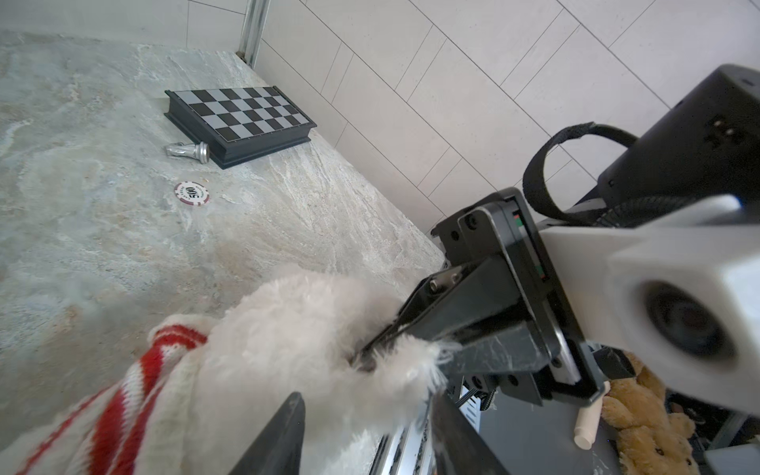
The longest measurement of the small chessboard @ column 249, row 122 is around 244 mm.
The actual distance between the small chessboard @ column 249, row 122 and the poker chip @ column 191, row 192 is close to 172 mm.
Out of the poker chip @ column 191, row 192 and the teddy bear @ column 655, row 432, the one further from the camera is the teddy bear.
